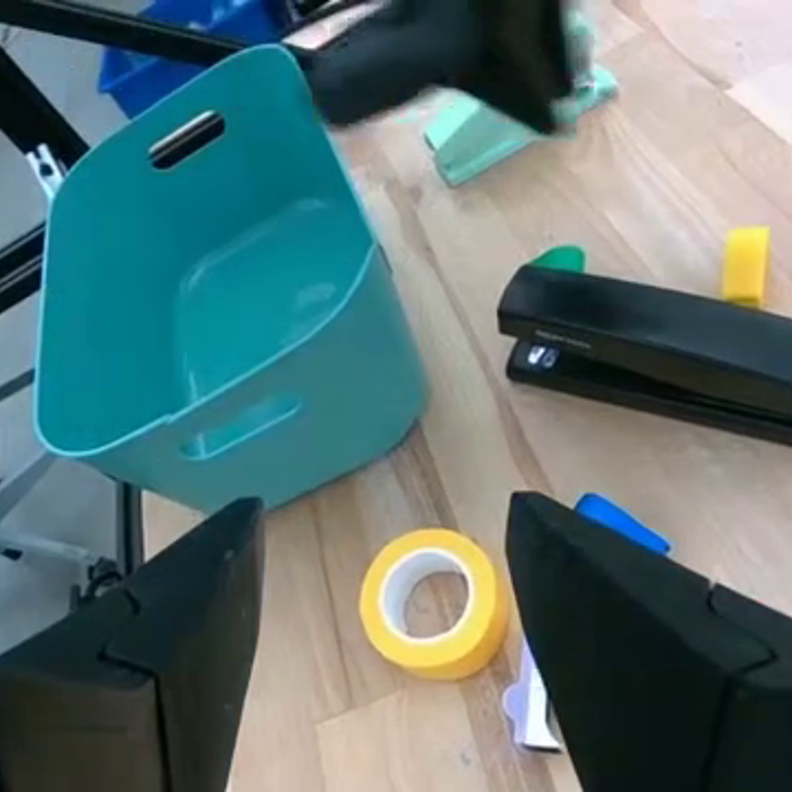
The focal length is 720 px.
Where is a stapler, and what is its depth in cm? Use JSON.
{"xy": [700, 361], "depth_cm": 28.5}
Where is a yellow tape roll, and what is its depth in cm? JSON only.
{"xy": [434, 599], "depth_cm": 32.9}
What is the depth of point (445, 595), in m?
0.328
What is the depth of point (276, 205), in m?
0.537
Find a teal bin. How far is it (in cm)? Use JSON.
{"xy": [203, 298], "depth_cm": 54.4}
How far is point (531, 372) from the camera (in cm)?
35.8
